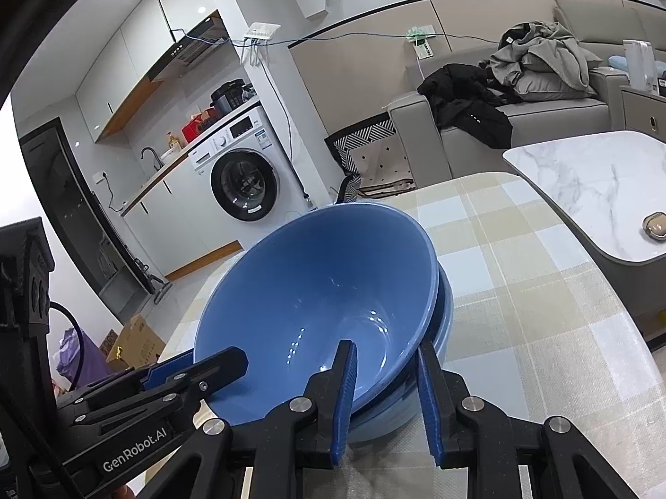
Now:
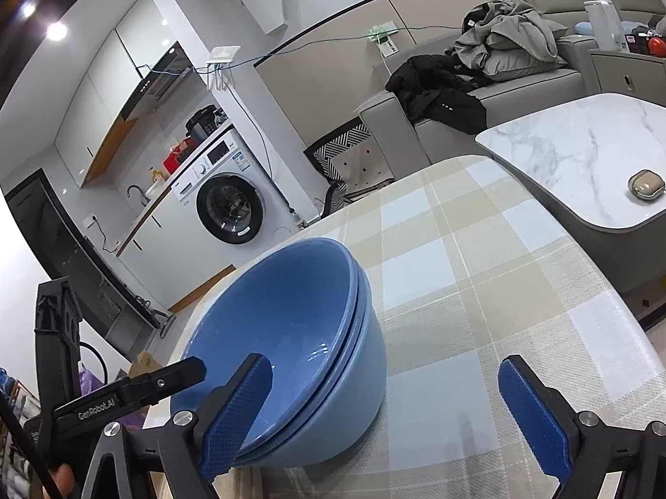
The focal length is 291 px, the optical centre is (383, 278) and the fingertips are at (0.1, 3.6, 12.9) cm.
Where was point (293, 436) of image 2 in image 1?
[375, 417]
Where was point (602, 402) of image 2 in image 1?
[614, 400]
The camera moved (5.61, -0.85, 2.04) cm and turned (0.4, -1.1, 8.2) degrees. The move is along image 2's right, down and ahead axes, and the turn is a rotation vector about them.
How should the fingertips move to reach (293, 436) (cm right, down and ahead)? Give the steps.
In image 1: (375, 417)
Lens distortion: too large to triangulate
Depth ≈ 12.3 cm
Right of the camera ≈ -4.5 cm
Down from the camera ≈ 7.8 cm
Offset = (right, down, depth) - fingertips = (-4.5, 7.8, 12.3) - (0.1, 3.6, 12.9) = (-4.6, 4.2, -0.6) cm
Is that point where the fingertips would close? no
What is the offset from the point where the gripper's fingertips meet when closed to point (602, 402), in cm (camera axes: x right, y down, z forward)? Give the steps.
In image 1: (614, 400)
Lens distortion: too large to triangulate
Depth ≈ 13.5 cm
Right of the camera ≈ 14.2 cm
Down from the camera ≈ 8.0 cm
Offset = (right, down, depth) - fingertips = (14.2, 8.0, 13.5) - (0.1, 3.6, 12.9) = (14.1, 4.4, 0.6) cm
Is that point where the fingertips would close? no
